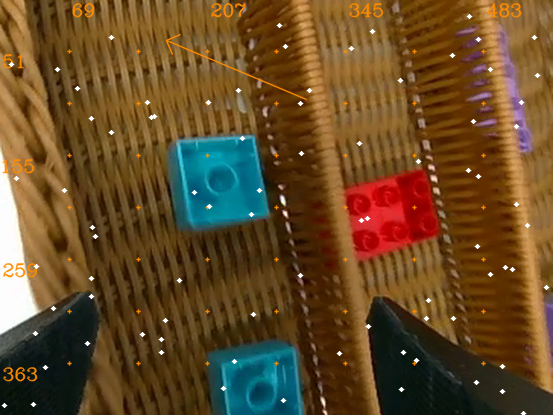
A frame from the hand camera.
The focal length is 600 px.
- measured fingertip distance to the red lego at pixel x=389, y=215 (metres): 0.129
